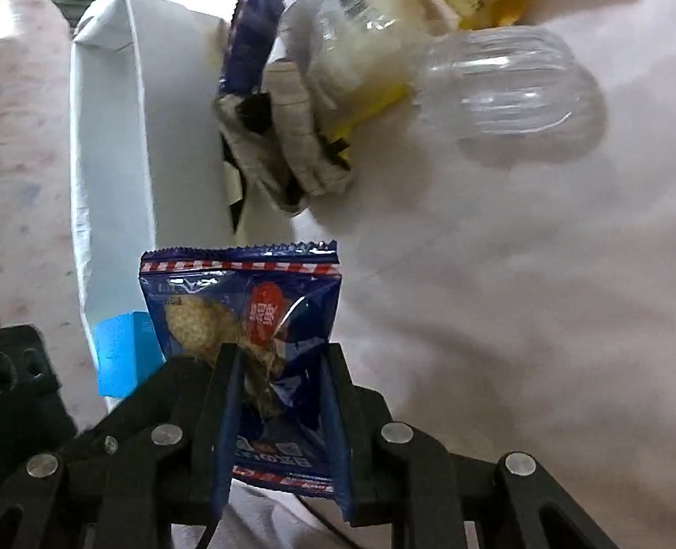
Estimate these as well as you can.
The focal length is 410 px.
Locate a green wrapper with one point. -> I can't answer that: there isn't a green wrapper in the photo.
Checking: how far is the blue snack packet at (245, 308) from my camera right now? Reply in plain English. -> The camera depth at the blue snack packet at (245, 308) is 11.1 cm.
